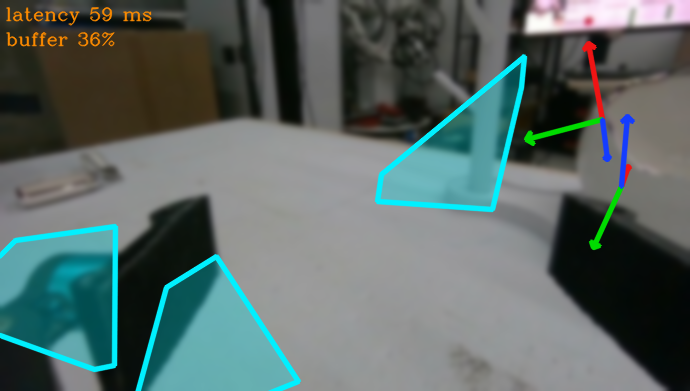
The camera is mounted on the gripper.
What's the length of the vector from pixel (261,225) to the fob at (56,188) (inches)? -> 9.9 inches
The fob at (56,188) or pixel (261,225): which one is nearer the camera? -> Pixel (261,225)
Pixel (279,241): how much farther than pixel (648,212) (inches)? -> 2.9 inches
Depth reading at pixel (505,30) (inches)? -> 10.3 inches
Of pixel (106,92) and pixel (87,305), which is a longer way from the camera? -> Pixel (106,92)
